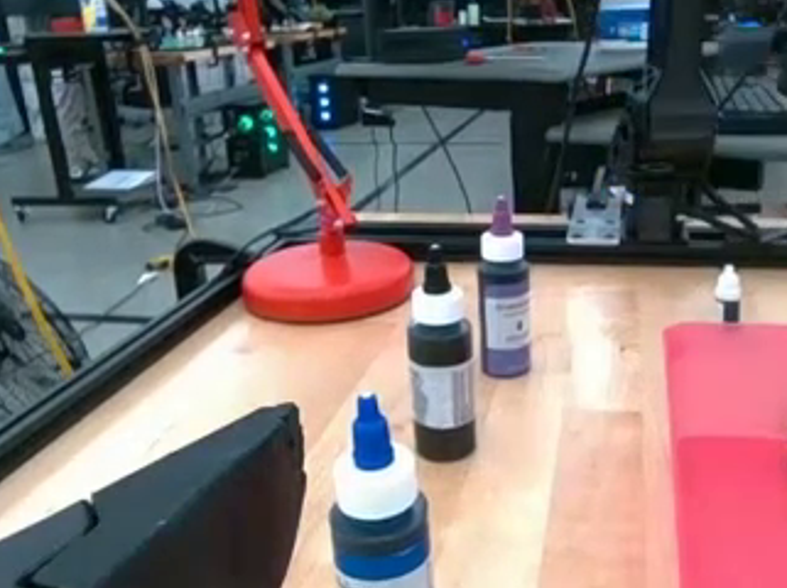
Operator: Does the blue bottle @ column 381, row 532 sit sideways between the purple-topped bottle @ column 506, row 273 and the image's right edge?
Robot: no
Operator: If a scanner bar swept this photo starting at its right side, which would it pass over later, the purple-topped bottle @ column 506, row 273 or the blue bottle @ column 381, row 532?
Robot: the blue bottle
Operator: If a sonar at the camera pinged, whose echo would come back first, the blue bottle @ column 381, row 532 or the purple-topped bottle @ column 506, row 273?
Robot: the blue bottle
